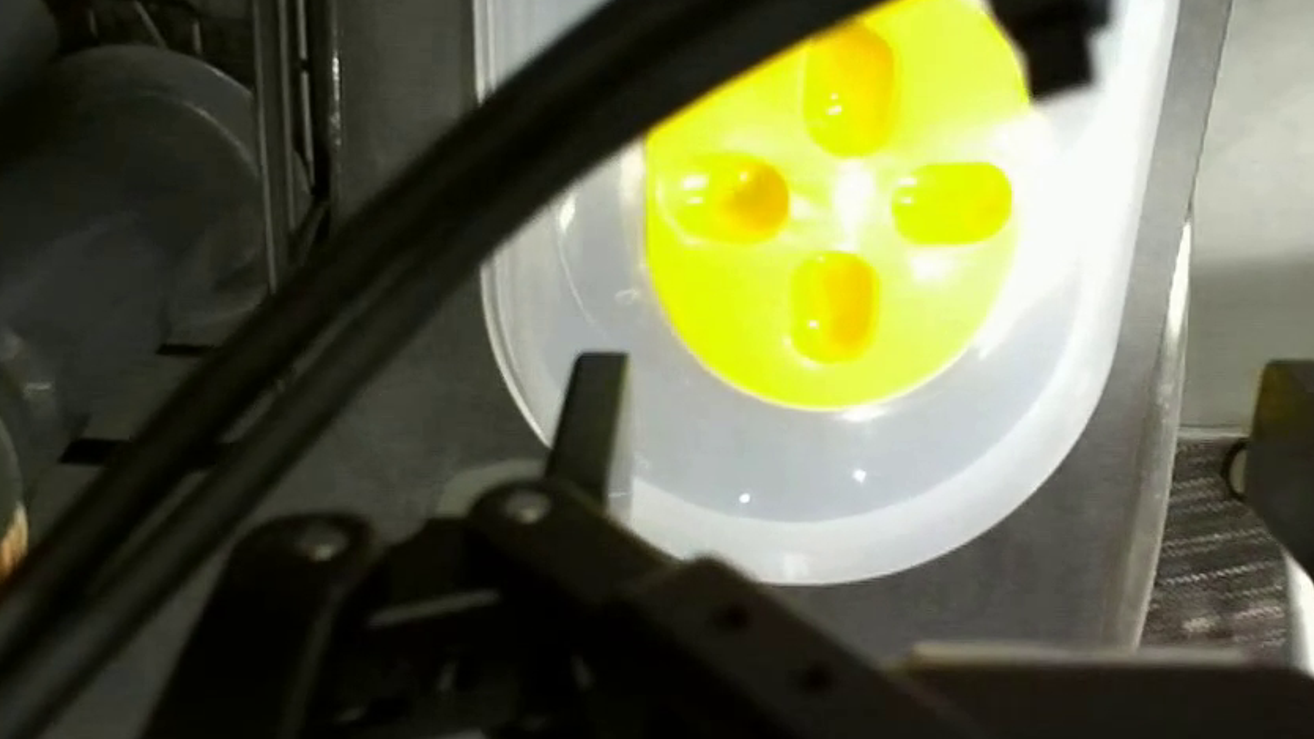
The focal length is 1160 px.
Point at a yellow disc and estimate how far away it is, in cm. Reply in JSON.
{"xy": [835, 205], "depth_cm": 26.6}
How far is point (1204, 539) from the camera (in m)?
1.554
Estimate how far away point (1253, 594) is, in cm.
158.5
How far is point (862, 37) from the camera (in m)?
0.255
